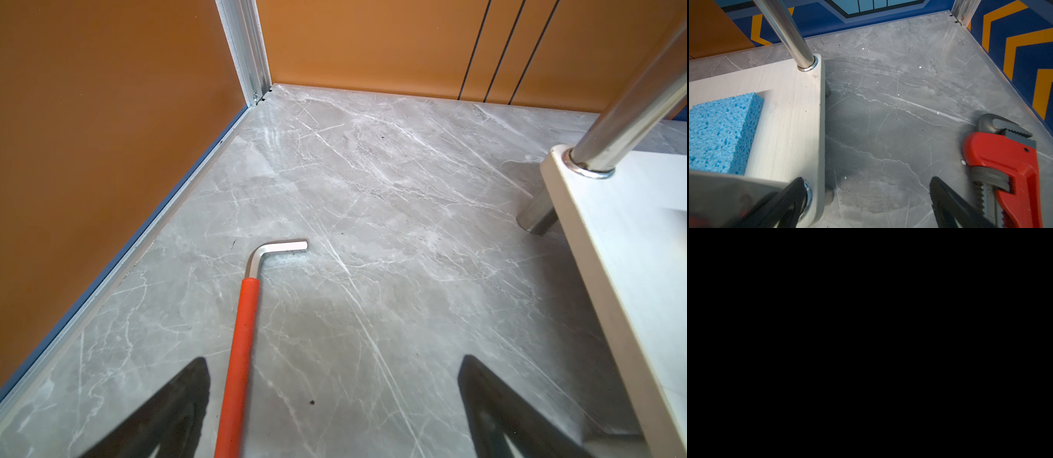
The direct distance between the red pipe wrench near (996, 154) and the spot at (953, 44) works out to 8 inches.
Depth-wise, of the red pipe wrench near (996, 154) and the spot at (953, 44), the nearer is the red pipe wrench near (996, 154).
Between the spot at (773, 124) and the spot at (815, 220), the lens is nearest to the spot at (815, 220).
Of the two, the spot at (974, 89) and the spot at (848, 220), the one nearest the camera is the spot at (848, 220).
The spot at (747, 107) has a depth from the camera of 6 inches.
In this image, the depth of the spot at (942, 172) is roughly 6 inches.
